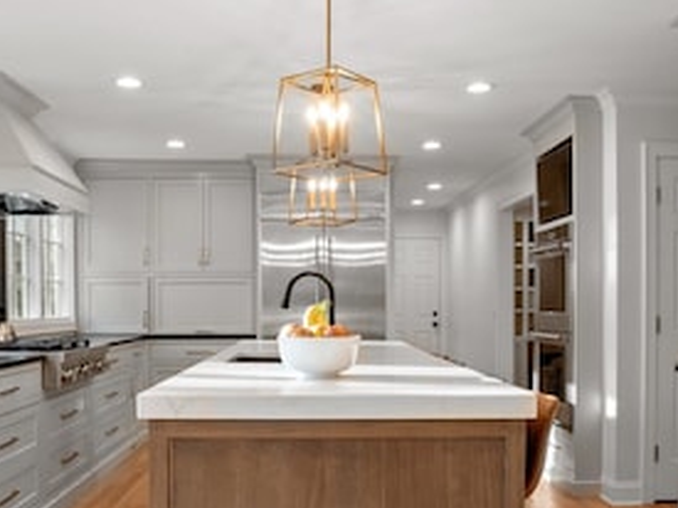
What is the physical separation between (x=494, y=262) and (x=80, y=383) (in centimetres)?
484

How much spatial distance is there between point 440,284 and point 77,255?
5.48 meters

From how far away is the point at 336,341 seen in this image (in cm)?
237

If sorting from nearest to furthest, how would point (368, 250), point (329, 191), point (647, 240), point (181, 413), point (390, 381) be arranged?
point (181, 413)
point (390, 381)
point (329, 191)
point (647, 240)
point (368, 250)

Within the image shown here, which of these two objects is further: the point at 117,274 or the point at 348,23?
the point at 117,274

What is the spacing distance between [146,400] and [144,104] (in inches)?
127

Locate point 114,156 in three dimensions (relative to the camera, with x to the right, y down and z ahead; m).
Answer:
(-1.83, -0.77, 6.43)

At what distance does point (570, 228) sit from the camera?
4.78 m

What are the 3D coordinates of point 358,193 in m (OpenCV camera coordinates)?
(0.16, -0.48, 6.54)

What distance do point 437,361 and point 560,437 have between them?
6.88 feet

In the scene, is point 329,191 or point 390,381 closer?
point 390,381

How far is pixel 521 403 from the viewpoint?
6.63ft

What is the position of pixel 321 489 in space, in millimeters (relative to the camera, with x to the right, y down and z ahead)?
(-47, 628, 2019)

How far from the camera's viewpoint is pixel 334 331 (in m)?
2.44

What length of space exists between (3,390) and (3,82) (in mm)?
1742

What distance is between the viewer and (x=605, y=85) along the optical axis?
4392 millimetres

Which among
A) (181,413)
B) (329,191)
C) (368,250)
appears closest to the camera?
(181,413)

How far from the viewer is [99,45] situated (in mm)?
3762

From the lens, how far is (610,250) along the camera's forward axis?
4.55 m

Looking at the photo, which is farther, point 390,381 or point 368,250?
point 368,250

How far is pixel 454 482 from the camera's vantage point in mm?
2032

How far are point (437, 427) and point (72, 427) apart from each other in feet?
10.0

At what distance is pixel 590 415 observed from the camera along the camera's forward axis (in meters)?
4.61
